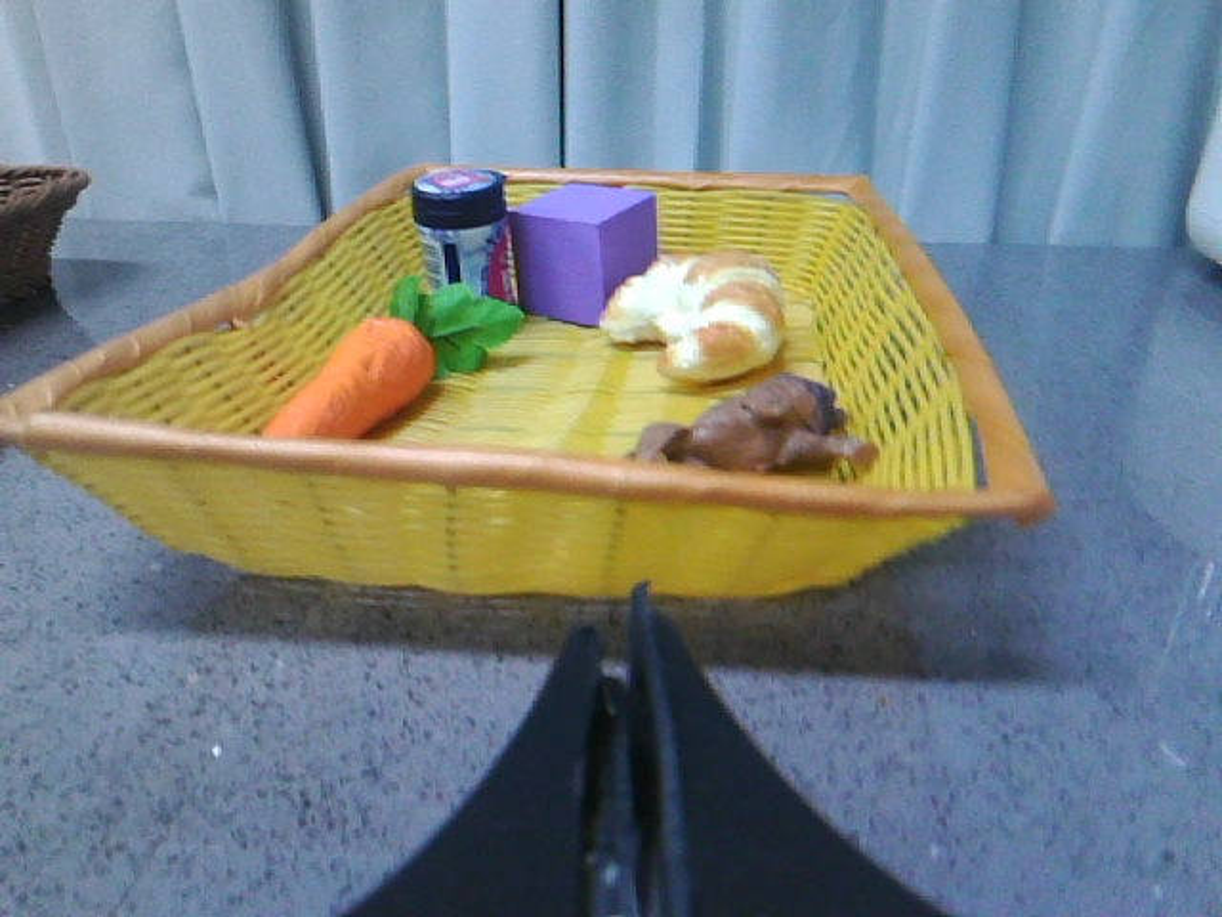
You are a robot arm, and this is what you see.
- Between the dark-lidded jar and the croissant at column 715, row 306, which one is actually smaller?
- The dark-lidded jar
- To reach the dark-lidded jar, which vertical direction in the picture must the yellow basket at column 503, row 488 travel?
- Up
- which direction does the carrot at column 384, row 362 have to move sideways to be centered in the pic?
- Right
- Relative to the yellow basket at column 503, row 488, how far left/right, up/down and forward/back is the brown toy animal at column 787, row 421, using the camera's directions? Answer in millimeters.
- Right by 93 millimeters, up by 19 millimeters and forward by 98 millimeters
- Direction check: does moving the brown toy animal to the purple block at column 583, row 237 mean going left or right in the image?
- Left
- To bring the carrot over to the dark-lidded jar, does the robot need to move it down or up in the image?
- Up
